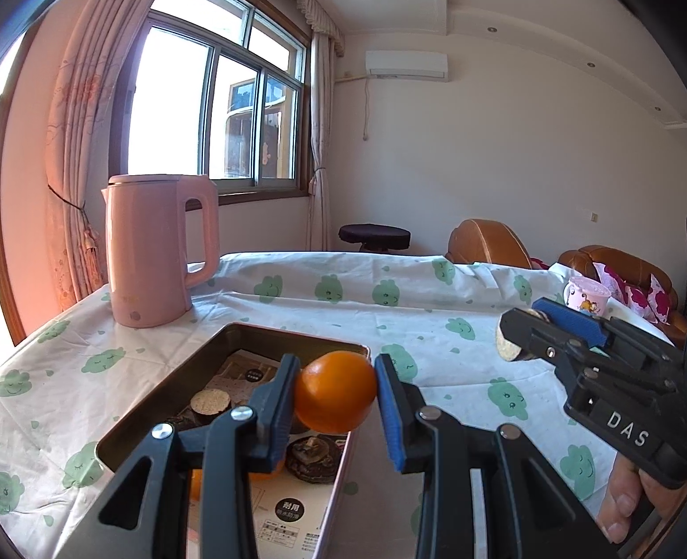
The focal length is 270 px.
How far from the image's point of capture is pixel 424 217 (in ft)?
7.989

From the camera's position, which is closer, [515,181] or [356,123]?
[515,181]

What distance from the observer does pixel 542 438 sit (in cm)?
16.7

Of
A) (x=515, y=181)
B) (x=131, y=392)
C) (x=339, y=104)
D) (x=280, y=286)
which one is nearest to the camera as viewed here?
(x=131, y=392)

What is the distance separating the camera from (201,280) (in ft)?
1.223

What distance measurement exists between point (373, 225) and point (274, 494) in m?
2.400

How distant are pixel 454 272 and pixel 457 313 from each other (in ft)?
0.275

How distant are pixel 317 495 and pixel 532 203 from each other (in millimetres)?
2791

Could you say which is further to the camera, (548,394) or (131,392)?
(548,394)

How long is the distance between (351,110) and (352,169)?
0.631m

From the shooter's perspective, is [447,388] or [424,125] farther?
[424,125]

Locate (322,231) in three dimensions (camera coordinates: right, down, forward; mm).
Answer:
(-188, -433, 2410)

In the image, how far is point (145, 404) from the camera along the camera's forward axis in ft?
0.467

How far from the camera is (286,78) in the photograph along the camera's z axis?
67.99 inches

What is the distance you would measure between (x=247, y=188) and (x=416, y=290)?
1588 mm

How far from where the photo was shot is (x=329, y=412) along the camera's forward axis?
0.093 m

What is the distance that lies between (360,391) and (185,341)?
0.284 metres

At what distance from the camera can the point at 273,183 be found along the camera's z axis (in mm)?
1961

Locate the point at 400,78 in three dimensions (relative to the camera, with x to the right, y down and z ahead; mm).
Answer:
(560, -1961, 2070)

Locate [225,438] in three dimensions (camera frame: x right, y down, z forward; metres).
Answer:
(-0.033, 0.044, 0.061)

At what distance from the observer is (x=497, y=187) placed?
7.020 feet

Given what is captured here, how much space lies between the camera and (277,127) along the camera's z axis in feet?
6.349

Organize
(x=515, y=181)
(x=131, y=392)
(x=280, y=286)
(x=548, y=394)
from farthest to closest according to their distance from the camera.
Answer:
(x=515, y=181) > (x=280, y=286) > (x=548, y=394) > (x=131, y=392)
